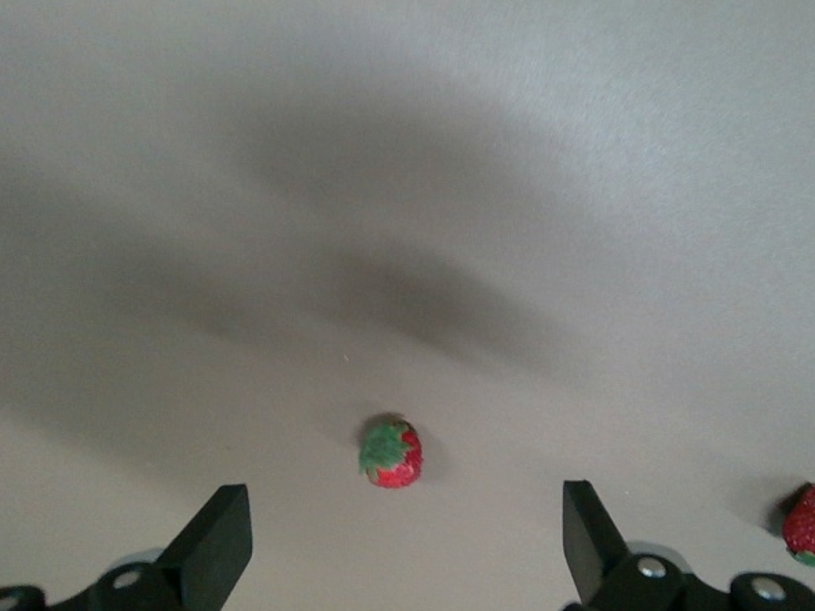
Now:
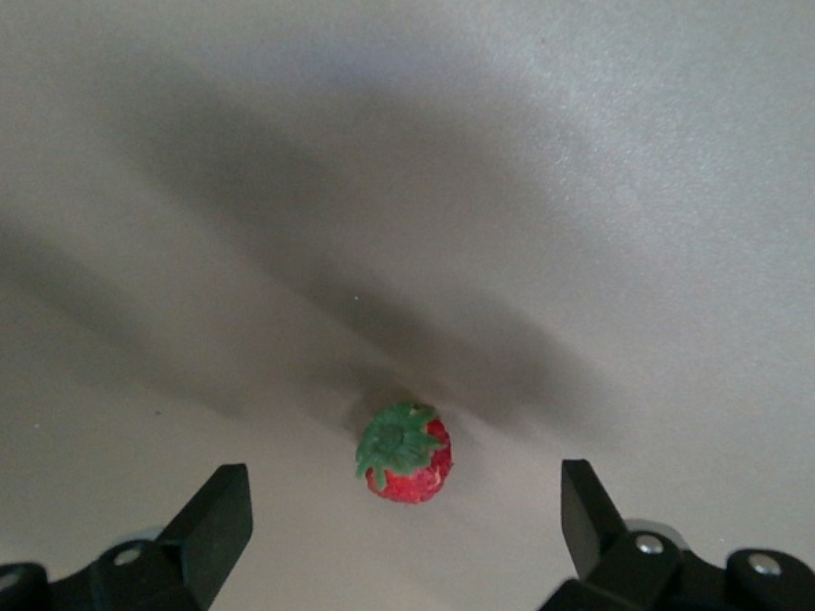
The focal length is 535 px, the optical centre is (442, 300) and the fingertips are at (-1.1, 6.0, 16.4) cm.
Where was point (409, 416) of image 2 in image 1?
[389, 430]
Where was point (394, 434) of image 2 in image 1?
[380, 444]
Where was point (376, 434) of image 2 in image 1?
[369, 445]
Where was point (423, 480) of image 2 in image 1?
[401, 472]
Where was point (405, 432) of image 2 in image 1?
[387, 442]
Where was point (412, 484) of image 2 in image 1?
[394, 475]
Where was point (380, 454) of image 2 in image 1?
[372, 458]
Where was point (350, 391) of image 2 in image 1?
[352, 419]
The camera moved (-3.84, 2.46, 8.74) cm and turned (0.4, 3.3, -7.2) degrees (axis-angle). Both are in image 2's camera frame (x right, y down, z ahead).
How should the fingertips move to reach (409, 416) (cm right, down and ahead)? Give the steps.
In image 1: (389, 430)
Lens distortion: small
With the camera's turn undone = (389, 430) rotated by (-0.4, -3.3, 7.2) degrees = (341, 425)
Shift in x = 341 − 409 = -68 px
Pixels from centre = 341 − 442 = -101 px
Depth = (focal length × move right − pixels from centre × move ahead) / shift = (535 × (-3.84) − (-101) × 8.74) / (-68) = (-2054.4 − (-882.74)) / (-68) = -1171.66 / (-68) = 17.2 cm
Right of the camera = (x − centre x) × depth / focal length = (409 − 442) × 17.2 / 535 = -1.1 cm
Down from the camera = (y − centre y) × depth / focal length = (416 − 300) × 17.2 / 535 = 3.7 cm
From the fingertips = (right, down, depth) − fingertips = (-1.1, 3.7, 17.2) − (-1.1, 6.0, 16.4) = (0.0, -2.3, 0.8) cm
Is that point where the fingertips would close? no
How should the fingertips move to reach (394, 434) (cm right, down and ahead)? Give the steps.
In image 1: (380, 444)
Lens distortion: small
With the camera's turn undone = (380, 444) rotated by (-0.4, -3.3, 7.2) degrees = (330, 438)
Shift in x = 330 − 394 = -64 px
Pixels from centre = 330 − 442 = -112 px
Depth = (focal length × move right − pixels from centre × move ahead) / shift = (535 × (-3.84) − (-112) × 8.74) / (-64) = (-2054.4 − (-978.88)) / (-64) = -1075.52 / (-64) = 16.8 cm
Right of the camera = (x − centre x) × depth / focal length = (394 − 442) × 16.8 / 535 = -1.5 cm
Down from the camera = (y − centre y) × depth / focal length = (434 − 300) × 16.8 / 535 = 4.2 cm
From the fingertips = (right, down, depth) − fingertips = (-1.5, 4.2, 16.8) − (-1.1, 6.0, 16.4) = (-0.4, -1.8, 0.4) cm
Is that point where the fingertips would close? maybe
